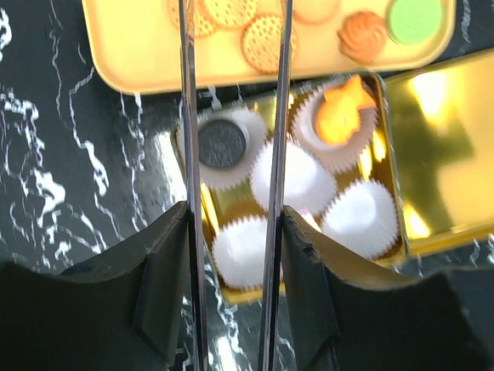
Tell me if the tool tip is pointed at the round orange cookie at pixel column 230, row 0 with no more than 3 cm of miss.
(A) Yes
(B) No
A

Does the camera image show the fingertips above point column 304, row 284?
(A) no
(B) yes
B

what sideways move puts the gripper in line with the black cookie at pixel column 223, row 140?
1.4 cm left

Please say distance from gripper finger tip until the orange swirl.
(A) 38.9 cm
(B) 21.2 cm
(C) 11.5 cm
B

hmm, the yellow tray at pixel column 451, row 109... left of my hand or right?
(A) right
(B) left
A

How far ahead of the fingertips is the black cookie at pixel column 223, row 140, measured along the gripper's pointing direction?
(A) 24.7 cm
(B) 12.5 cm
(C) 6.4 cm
B

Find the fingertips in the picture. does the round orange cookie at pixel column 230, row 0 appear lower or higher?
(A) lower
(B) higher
B

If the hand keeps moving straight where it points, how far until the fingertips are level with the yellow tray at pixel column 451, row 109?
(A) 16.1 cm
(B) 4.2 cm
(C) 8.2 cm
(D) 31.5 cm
A

